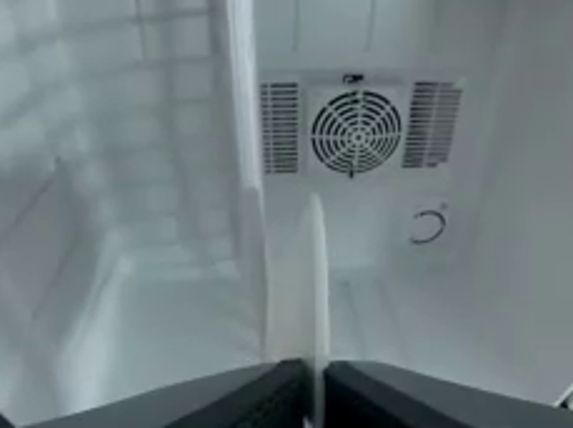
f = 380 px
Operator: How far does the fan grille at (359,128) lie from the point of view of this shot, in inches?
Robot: 12.6in.
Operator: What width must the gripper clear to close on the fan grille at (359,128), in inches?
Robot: 3.2in, roughly.
